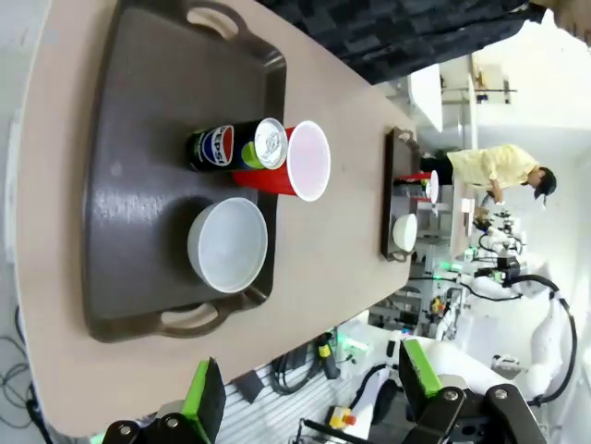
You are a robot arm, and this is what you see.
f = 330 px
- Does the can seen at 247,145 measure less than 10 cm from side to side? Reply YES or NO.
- YES.
